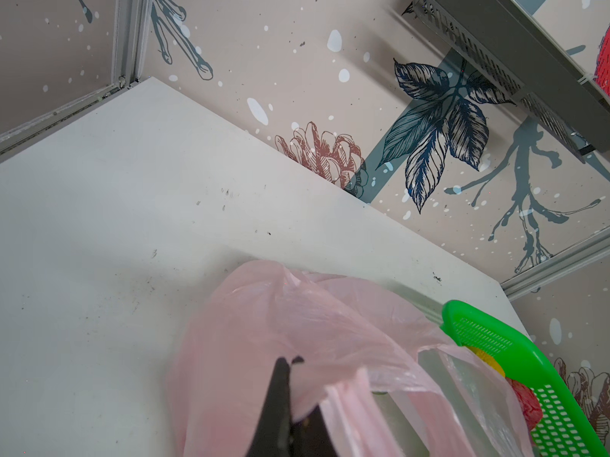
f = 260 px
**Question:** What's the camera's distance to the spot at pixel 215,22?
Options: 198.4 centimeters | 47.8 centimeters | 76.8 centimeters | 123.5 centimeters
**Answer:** 47.8 centimeters

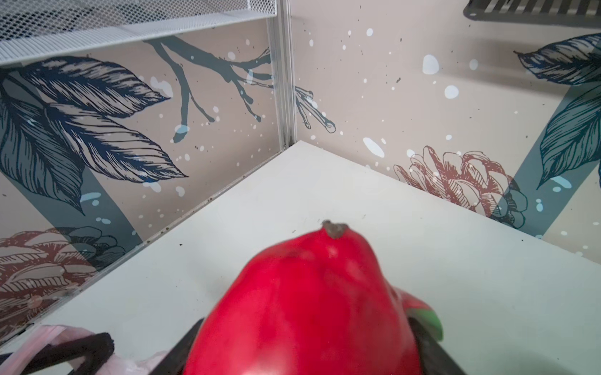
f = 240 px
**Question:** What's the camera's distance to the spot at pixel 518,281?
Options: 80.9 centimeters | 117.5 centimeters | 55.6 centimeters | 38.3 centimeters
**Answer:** 38.3 centimeters

